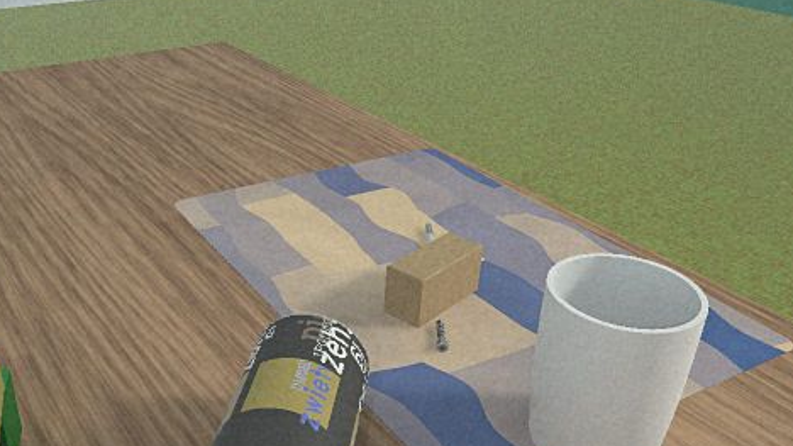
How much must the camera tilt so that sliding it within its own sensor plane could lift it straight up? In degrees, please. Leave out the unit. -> 26
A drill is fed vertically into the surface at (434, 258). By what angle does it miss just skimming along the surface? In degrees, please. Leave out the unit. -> 90
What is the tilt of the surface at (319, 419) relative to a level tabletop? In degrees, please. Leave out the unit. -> 35
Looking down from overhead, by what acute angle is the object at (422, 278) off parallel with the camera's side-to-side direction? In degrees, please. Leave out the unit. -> 52
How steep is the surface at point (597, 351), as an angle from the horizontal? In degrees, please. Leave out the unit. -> 90
